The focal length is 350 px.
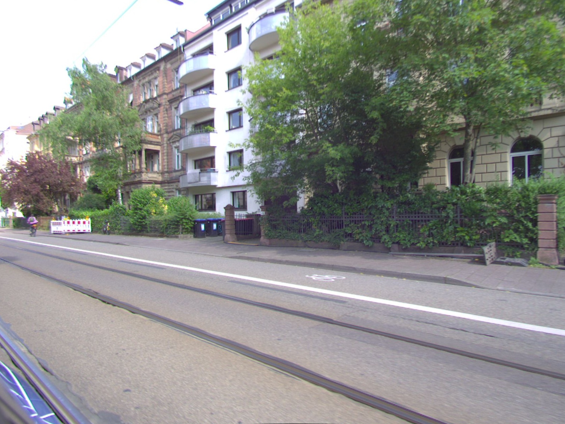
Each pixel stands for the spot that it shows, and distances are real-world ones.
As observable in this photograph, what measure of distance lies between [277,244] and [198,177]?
14084 mm

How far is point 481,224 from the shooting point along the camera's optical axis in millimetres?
9367

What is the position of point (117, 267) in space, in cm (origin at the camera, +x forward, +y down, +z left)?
(1052, 157, 480)

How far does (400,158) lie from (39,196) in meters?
41.1

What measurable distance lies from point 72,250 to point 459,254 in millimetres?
15585

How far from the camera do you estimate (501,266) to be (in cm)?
846

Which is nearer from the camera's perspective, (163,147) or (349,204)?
(349,204)

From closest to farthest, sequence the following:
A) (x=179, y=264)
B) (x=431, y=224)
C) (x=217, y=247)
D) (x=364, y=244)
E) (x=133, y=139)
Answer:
(x=431, y=224) → (x=179, y=264) → (x=364, y=244) → (x=217, y=247) → (x=133, y=139)

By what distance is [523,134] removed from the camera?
13.5 m

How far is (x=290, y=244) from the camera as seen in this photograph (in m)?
14.3

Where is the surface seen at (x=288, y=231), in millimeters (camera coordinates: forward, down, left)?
(14507, 774, -261)

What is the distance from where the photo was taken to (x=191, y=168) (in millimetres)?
29840

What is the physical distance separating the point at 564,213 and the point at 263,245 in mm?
10344

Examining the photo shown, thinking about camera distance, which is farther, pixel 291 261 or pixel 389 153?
pixel 389 153

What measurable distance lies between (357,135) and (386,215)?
2.75 m

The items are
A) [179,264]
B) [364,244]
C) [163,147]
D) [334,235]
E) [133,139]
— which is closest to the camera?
[179,264]

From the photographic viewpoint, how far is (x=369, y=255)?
1113 cm

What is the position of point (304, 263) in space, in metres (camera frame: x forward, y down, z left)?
(10.25, 1.47, -0.64)

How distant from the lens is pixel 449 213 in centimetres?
985

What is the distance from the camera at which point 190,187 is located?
27.6 m

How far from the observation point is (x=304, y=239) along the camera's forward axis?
13741 mm

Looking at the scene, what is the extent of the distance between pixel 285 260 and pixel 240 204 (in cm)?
1788

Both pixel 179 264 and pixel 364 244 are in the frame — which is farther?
pixel 364 244
